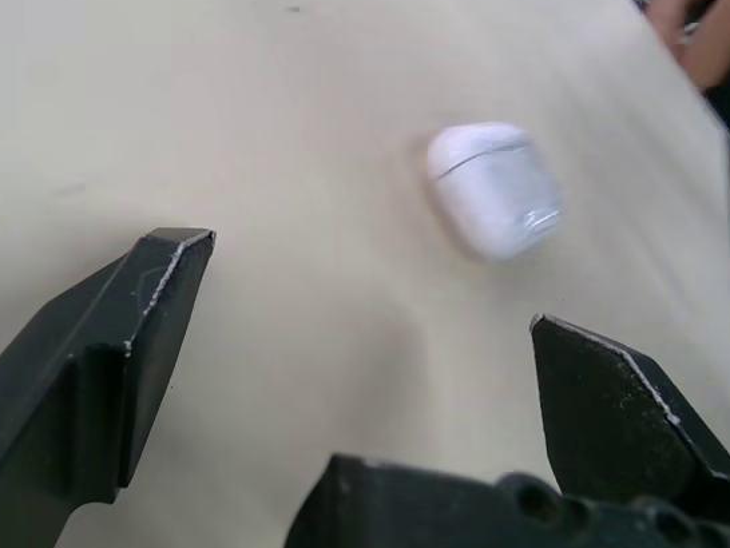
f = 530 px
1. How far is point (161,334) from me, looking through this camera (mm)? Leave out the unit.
70
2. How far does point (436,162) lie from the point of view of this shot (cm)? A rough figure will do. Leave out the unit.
16
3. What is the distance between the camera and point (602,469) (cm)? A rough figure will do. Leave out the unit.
8
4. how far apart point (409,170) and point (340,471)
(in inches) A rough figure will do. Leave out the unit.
5
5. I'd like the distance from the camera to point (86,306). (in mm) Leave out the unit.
65
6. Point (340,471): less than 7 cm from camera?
yes
